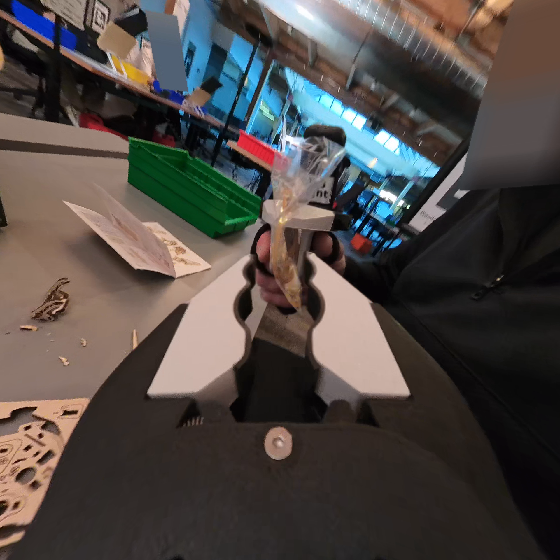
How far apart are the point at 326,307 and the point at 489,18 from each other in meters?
4.340

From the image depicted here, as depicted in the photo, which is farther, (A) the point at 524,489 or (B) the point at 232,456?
(A) the point at 524,489

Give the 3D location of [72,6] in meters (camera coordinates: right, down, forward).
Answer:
(-1.041, -1.373, 1.181)

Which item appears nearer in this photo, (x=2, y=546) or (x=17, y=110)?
(x=2, y=546)

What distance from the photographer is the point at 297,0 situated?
10.520 feet

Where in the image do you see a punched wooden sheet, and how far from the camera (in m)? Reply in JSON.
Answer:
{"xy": [27, 454], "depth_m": 0.162}

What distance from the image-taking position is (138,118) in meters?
2.802

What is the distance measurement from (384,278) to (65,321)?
1.428 feet

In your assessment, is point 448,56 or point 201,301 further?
point 448,56

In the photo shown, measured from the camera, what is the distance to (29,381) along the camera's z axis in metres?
0.196

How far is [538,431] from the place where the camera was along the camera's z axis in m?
0.136

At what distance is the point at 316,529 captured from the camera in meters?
0.039

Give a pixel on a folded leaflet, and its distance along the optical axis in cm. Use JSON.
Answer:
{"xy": [136, 239], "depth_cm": 39.1}

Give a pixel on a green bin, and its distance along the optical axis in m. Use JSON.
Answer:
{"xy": [187, 185], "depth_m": 0.530}

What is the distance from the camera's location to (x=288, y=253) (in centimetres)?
15.7

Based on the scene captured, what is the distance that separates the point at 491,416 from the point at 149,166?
0.685 m

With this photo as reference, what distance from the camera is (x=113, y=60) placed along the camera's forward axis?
7.112 ft

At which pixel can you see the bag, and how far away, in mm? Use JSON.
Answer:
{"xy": [286, 242], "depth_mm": 156}

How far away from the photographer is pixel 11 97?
2.403 m

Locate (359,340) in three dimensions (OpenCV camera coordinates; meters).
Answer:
(0.026, 0.020, 0.077)

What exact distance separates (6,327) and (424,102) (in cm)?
490.5
